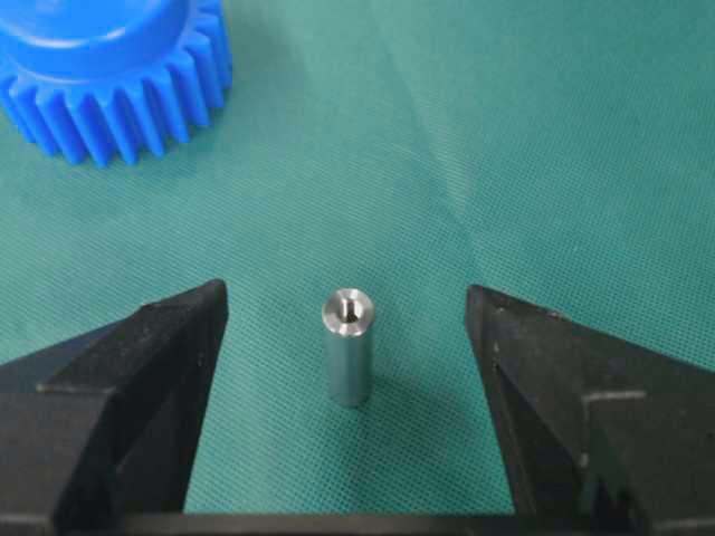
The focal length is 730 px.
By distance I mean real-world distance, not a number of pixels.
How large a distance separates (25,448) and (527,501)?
0.086 m

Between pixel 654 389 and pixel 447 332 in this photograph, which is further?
pixel 447 332

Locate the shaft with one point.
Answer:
(346, 348)

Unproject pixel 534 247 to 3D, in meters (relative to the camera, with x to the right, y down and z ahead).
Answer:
(0.056, -0.010, 0.224)

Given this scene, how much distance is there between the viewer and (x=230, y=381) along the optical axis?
8.02 inches

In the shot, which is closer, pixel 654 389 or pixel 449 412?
pixel 654 389

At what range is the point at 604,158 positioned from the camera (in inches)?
9.50

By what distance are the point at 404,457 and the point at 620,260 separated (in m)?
0.091

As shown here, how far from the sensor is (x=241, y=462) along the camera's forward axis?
0.192m

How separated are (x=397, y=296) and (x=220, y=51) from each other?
10.2 cm

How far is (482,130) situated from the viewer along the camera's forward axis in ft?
0.810

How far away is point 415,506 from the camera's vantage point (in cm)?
18.6

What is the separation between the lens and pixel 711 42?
267 mm

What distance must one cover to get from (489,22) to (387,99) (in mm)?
55

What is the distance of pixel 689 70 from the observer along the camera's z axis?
26.1 centimetres

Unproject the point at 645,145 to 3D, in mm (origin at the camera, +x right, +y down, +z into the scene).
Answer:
(98, -45, 244)

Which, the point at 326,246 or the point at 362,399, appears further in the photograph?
the point at 326,246

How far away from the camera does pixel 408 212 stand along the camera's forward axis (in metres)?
0.231
